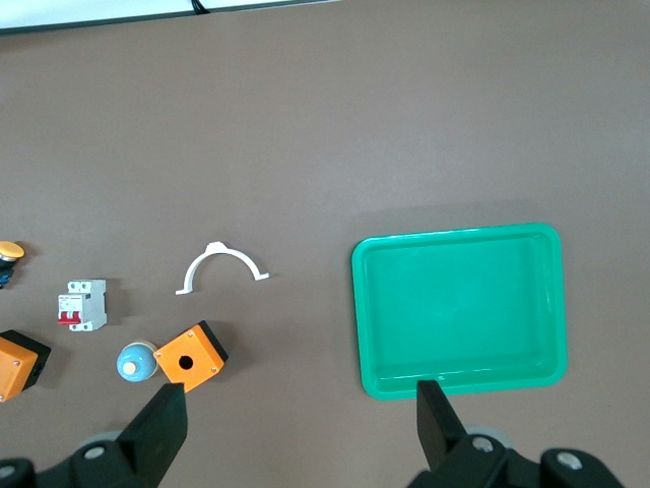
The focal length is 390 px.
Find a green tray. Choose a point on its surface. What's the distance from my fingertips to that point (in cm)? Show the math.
Where the fingertips would meet: pixel (301, 388), depth: about 16.4 cm
Green tray: pixel (461, 307), depth: about 64.7 cm
Ahead = object depth - fingertip depth = 64.7 - 16.4 = 48.3 cm
Right of the fingertips: about 23.2 cm
Down from the fingertips: about 4.2 cm
Distance = sqrt(ahead^2 + right^2 + down^2) = sqrt(48.3^2 + 23.2^2 + 4.2^2) = 53.7 cm
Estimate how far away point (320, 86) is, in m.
0.63
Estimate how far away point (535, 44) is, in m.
0.62
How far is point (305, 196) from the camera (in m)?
0.64
